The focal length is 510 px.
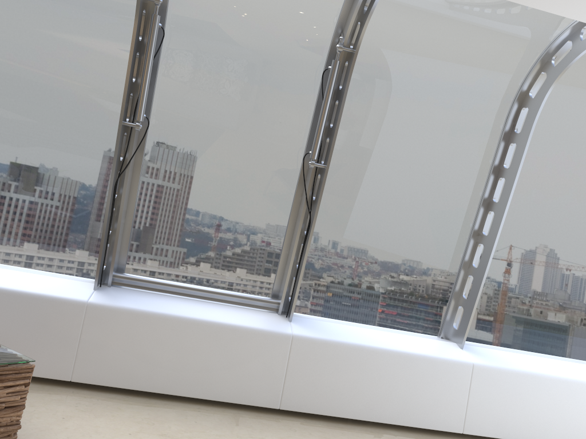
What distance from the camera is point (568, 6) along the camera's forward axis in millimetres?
2883

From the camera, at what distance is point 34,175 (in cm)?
394

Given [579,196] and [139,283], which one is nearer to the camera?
[139,283]

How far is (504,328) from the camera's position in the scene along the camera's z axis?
475cm

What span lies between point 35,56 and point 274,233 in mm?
2257

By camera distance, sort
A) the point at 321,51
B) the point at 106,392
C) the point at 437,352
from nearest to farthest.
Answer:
the point at 106,392 < the point at 321,51 < the point at 437,352

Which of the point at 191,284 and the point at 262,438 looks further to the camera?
the point at 191,284

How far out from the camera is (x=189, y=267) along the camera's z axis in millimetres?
4261

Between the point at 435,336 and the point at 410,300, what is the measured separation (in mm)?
457

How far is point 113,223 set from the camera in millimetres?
4031

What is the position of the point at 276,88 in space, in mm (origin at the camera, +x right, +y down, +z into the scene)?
(-133, -1035, 3999)

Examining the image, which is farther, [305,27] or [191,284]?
[191,284]

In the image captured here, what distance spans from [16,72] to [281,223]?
230cm

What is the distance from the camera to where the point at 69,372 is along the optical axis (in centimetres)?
364

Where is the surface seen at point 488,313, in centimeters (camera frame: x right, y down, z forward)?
(181, 87, 469)

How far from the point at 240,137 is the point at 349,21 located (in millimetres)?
1201

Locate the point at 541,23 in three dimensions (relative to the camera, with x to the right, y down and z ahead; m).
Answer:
(1.81, -1.43, 3.70)

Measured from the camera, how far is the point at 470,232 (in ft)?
14.7

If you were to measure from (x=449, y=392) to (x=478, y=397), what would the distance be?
26 cm

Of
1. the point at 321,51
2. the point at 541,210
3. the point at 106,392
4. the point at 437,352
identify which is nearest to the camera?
the point at 106,392

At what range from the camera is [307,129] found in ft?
13.5

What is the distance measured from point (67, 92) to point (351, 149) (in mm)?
2242

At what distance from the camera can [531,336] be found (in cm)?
481
